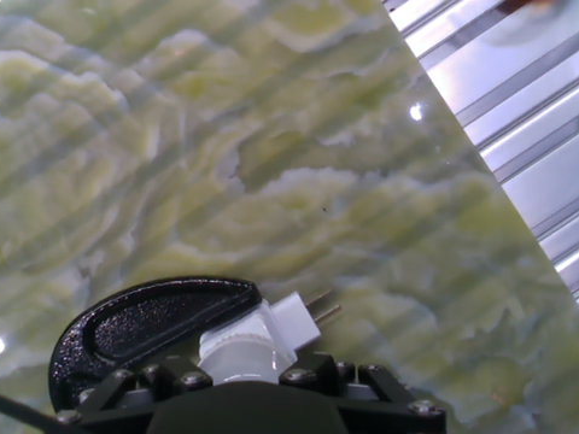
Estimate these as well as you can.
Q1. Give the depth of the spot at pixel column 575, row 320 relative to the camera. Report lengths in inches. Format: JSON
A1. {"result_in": 13.0}

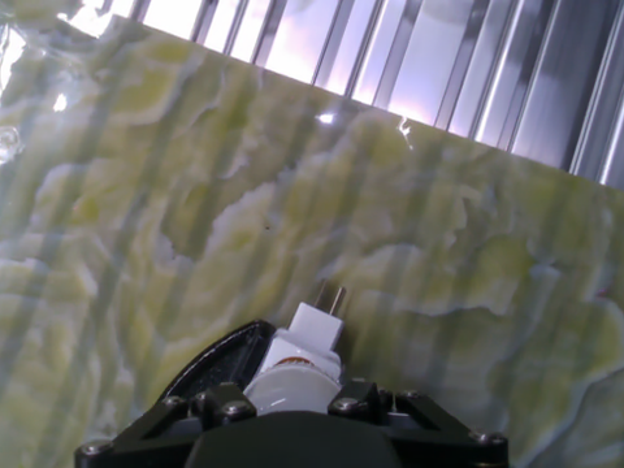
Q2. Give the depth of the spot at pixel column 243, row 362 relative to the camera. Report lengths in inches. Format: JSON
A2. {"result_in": 12.8}

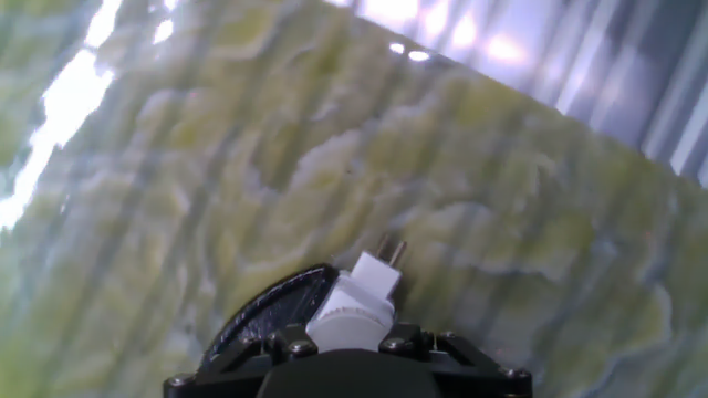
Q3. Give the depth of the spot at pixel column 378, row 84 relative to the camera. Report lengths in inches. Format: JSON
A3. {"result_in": 12.5}

